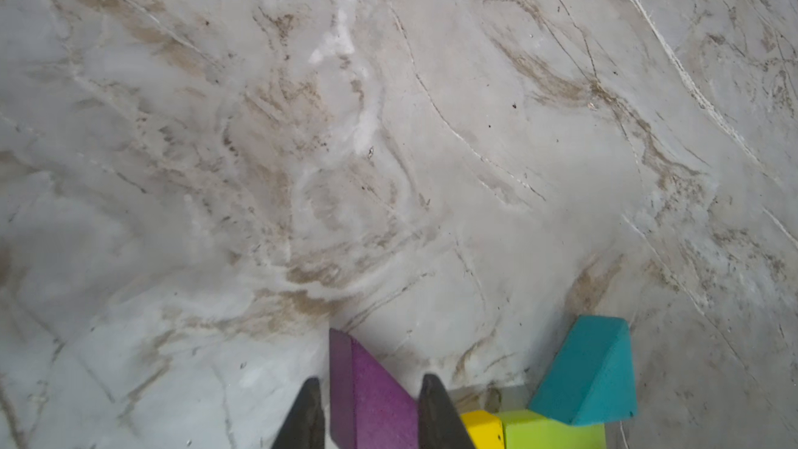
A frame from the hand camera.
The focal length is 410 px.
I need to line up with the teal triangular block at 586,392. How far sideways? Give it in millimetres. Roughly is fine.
Just about 98 millimeters right.
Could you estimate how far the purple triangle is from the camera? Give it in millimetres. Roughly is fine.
The depth is 146 millimeters.
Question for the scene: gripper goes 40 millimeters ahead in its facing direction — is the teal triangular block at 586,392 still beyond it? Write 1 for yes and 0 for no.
1
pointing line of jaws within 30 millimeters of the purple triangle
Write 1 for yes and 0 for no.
0
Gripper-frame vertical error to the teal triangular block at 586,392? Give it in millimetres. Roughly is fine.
The gripper should go 83 millimeters down.
